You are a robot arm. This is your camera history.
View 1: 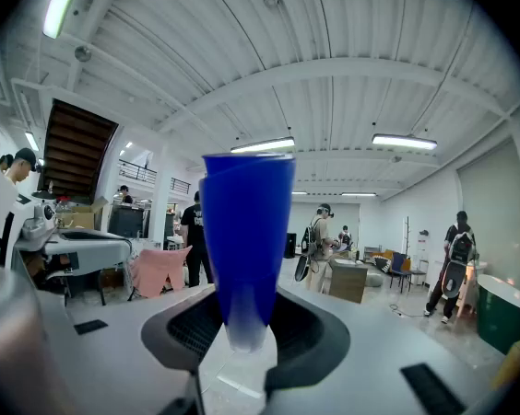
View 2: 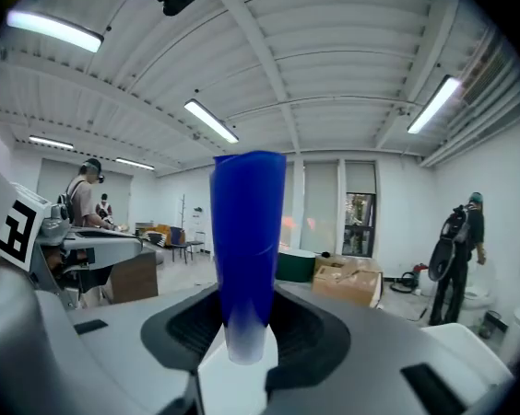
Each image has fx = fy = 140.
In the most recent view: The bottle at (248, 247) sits 0.06 m from the camera.
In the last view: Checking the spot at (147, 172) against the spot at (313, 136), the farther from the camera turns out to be the spot at (147, 172).
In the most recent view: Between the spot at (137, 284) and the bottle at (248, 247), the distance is 1.55 m.
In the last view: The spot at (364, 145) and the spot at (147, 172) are 6.93 m apart.
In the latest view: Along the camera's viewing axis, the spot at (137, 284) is 0.90 m out.
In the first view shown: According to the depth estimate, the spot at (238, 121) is 2.13 m from the camera.
